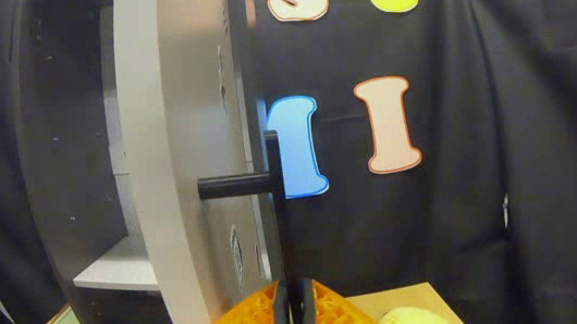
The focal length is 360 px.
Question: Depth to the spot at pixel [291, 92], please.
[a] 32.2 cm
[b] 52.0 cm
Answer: a

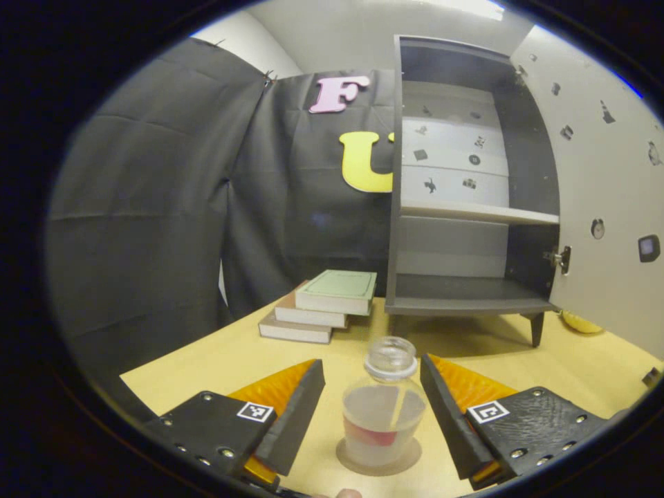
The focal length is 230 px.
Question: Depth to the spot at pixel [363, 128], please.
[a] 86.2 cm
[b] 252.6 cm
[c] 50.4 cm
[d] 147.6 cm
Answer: a

